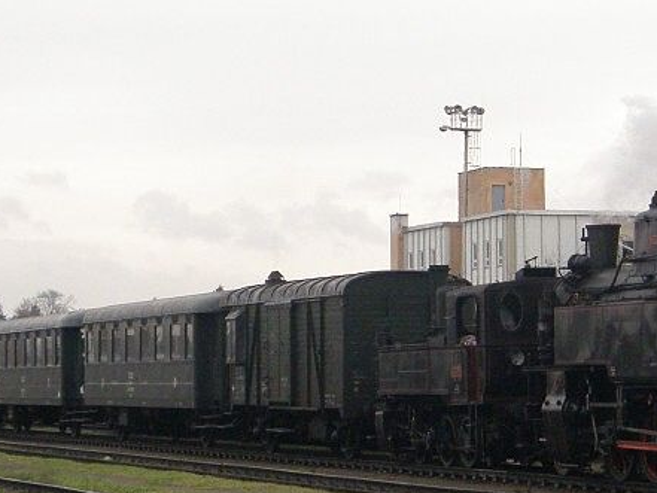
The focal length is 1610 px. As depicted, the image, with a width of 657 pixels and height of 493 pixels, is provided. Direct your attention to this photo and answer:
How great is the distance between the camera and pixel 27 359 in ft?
161

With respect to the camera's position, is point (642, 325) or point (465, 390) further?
point (465, 390)

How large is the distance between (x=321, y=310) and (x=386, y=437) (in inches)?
115

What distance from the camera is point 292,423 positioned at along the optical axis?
33870mm

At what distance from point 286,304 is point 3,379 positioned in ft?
67.2

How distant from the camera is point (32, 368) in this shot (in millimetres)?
48300

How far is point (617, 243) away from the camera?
2413cm

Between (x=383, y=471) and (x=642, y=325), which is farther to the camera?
(x=383, y=471)

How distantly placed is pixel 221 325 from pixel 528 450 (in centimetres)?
1141

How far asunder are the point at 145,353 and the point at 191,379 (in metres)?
3.22

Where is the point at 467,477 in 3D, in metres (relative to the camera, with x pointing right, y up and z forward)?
(2.18, -3.63, 25.42)

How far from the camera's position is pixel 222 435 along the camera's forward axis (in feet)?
133

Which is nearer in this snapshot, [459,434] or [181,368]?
[459,434]

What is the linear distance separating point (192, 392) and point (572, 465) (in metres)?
12.0

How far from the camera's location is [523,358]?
2620 centimetres

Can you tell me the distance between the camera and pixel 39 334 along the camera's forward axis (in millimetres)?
47805

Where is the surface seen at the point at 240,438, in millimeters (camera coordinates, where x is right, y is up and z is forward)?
(-2077, -4572, 38816)

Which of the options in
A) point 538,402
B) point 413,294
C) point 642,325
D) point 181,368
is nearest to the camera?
point 642,325

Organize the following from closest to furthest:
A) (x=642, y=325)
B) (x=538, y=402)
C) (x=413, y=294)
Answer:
(x=642, y=325) → (x=538, y=402) → (x=413, y=294)

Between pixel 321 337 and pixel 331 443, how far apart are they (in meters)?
2.71

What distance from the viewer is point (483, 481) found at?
24796 mm

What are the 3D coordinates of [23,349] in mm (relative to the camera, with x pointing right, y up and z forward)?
(-9174, -3085, 49441)

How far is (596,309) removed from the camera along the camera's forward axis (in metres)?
22.6
